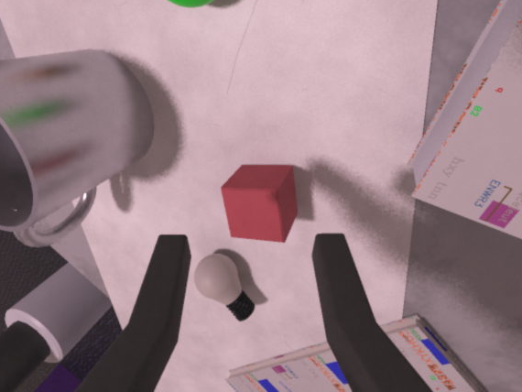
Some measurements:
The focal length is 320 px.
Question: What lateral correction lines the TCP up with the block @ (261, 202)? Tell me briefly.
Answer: 0.6 cm right, approximately.

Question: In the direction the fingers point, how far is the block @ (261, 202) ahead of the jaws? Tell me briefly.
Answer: 4.9 cm along the approach axis.

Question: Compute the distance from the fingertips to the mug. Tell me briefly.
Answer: 10.9 cm, roughly.

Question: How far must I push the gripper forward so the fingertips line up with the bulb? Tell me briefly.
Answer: 4.6 cm in the pointing direction.

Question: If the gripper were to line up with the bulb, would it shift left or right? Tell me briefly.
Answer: Going by the photo, left.

